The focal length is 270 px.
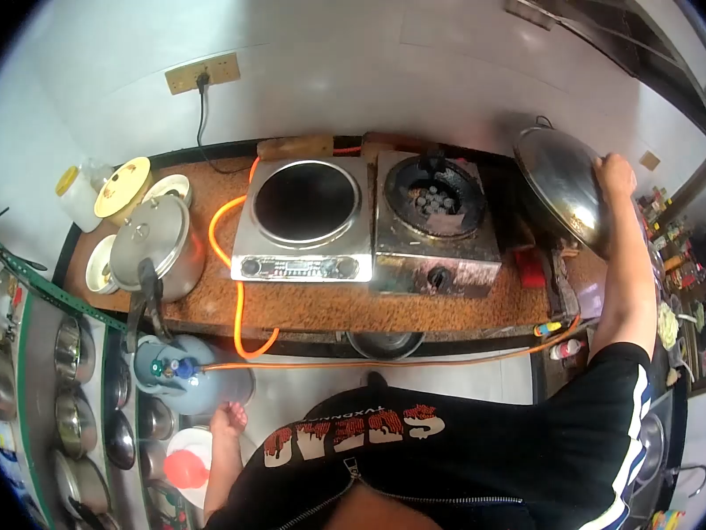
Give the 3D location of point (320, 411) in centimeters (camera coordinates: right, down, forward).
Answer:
(-6.7, 29.0, 48.3)

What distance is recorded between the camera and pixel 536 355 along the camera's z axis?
1.27 m

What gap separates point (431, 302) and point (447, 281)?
0.259ft

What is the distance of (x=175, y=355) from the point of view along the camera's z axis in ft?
2.56

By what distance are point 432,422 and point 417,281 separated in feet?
1.26

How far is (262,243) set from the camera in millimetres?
616

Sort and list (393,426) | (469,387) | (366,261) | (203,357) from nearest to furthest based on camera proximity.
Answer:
(393,426)
(366,261)
(203,357)
(469,387)

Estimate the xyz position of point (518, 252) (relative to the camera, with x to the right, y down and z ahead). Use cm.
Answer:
(51.0, -3.9, 73.4)

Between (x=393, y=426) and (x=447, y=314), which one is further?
(x=447, y=314)

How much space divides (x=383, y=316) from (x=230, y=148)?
0.76m

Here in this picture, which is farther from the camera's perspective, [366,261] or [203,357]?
[203,357]

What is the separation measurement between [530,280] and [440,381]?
82.0 cm

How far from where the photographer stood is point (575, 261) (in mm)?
725

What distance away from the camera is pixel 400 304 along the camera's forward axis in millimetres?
651

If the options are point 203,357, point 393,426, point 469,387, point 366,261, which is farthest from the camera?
point 469,387

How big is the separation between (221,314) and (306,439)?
1.507 feet

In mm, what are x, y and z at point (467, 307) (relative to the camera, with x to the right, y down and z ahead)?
(292, 109, 650)

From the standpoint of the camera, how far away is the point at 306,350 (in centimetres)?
128.1

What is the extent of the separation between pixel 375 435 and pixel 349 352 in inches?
41.17

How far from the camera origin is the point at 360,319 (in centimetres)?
63.3

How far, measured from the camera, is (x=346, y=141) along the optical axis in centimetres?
161.5

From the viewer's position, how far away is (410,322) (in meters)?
0.63
